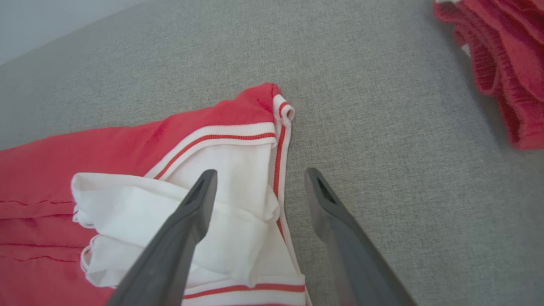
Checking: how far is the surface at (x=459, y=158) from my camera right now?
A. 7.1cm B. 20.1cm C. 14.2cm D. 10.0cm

C

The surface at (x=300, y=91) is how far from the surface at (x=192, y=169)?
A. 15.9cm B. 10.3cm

B

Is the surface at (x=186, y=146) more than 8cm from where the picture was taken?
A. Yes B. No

A

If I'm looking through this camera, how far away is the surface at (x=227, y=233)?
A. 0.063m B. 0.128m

B

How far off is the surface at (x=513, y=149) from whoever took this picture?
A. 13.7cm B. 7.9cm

A

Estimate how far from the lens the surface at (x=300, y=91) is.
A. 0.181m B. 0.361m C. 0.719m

A

